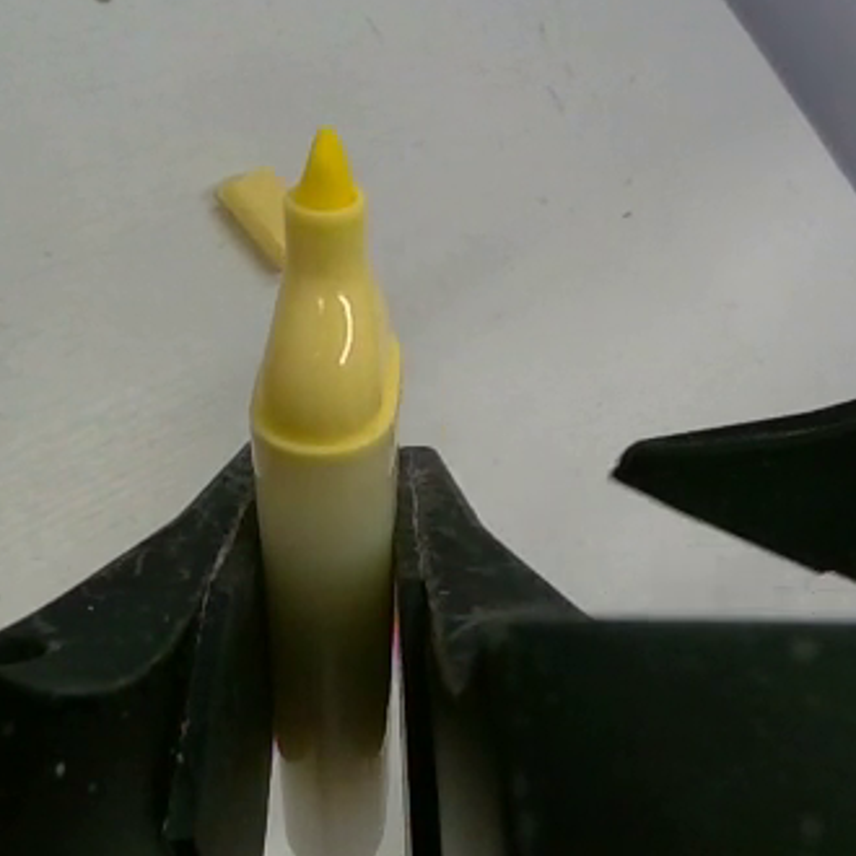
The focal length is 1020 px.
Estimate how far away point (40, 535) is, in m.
0.32
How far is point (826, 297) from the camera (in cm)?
56.6
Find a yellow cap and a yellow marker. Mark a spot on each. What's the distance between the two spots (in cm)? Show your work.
Yellow cap: pixel (328, 188), depth ≈ 9.2 cm
Yellow marker: pixel (328, 387), depth ≈ 9.3 cm
Difference in the image plane ≈ 1.8 cm
Depth difference = 9.3 - 9.2 = 0.1 cm
Total distance = sqrt(difference in the image plane^2 + depth difference^2) = sqrt(1.8^2 + 0.1^2) = 1.8 cm
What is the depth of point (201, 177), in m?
0.40
